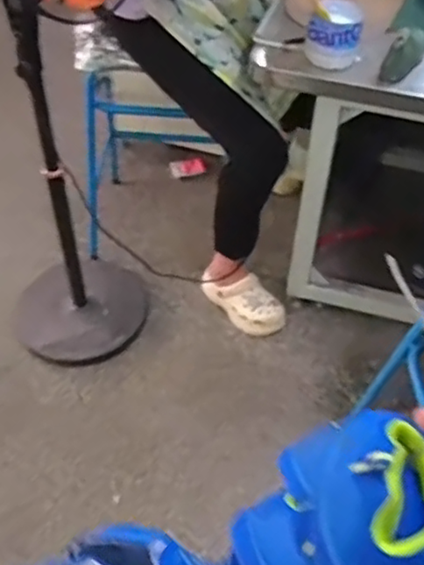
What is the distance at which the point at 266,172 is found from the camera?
1456 mm

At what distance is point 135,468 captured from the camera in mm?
1441

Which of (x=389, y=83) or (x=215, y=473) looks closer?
(x=389, y=83)

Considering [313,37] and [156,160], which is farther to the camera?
[156,160]

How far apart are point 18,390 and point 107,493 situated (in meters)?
0.35

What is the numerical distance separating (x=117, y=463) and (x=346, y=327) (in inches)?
26.92

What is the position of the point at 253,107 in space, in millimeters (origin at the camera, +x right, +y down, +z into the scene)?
(89, -376, 1365)

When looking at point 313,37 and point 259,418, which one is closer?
point 313,37

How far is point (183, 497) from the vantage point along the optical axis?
1416mm

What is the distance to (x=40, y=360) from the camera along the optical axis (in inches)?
63.92

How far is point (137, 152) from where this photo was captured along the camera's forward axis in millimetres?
2290

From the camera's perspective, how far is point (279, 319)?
165.9 cm

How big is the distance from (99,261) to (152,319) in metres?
0.28

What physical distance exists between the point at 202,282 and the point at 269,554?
1253 millimetres

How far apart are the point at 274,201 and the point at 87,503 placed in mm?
1150

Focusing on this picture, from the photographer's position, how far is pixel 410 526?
416 millimetres

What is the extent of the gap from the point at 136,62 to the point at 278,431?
887 millimetres

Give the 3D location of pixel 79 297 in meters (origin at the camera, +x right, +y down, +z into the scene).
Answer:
(-0.332, 0.036, 1.661)

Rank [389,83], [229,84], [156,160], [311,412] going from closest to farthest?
[389,83] → [229,84] → [311,412] → [156,160]

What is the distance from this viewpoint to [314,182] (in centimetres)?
147.3

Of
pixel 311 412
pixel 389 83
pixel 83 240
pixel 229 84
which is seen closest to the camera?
pixel 389 83

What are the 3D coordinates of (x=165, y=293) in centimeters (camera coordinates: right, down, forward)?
(-12.7, 3.0, 178.6)

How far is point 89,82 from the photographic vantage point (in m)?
1.49
